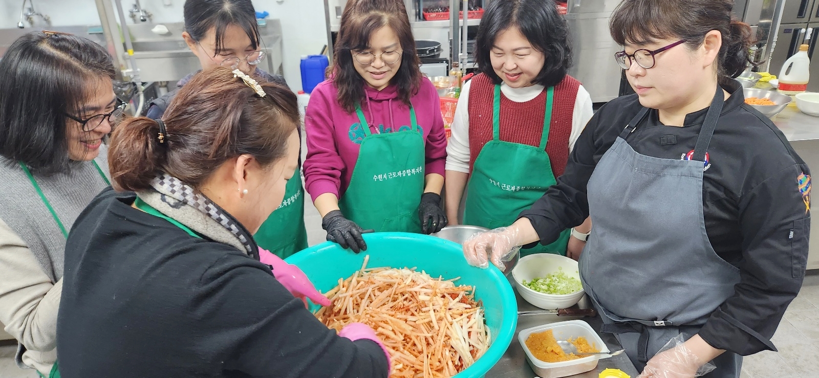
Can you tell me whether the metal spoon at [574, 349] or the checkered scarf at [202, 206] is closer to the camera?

the checkered scarf

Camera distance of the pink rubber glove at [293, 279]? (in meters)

about 1.057 m

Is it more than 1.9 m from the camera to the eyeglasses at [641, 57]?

no

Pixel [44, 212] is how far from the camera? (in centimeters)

about 101.3 cm

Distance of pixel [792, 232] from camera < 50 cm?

no

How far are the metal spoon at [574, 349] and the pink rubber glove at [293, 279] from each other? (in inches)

about 21.2 in

